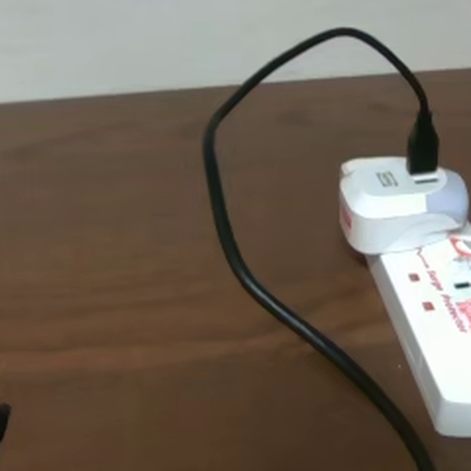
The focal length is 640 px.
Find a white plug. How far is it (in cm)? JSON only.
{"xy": [403, 209], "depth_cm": 34.0}
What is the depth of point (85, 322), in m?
0.336
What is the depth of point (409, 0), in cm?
60.0
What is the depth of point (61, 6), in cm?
55.7
